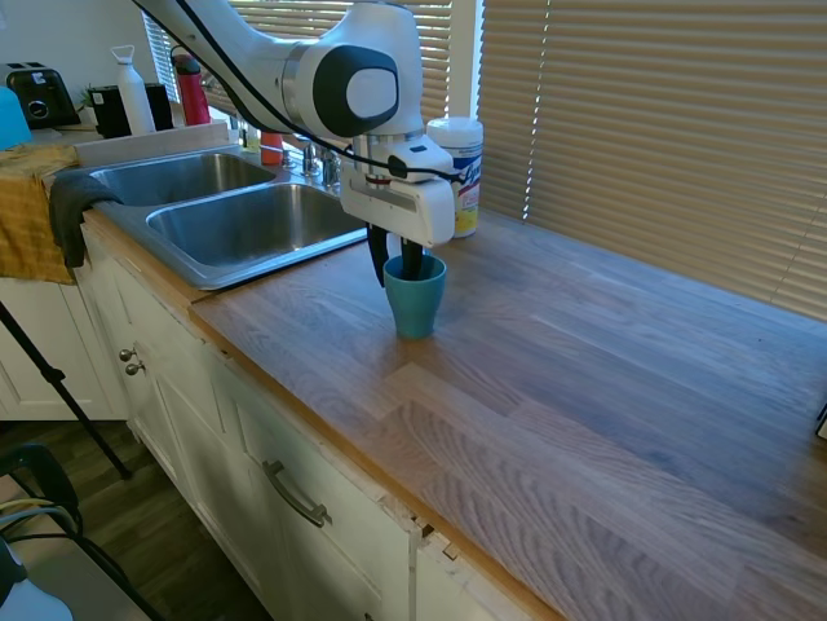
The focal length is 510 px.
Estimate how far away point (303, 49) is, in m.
0.48
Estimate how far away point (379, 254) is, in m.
0.70
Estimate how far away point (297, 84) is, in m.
0.48
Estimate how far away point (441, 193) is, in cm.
57.2
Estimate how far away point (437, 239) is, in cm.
58.6
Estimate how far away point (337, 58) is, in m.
0.47
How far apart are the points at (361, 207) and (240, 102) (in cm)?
19.7
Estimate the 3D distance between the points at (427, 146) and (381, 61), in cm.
11.5
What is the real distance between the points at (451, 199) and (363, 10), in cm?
21.1
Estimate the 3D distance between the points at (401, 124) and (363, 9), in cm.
11.7
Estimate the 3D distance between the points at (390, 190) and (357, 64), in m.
0.17
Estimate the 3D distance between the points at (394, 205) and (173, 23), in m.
0.28
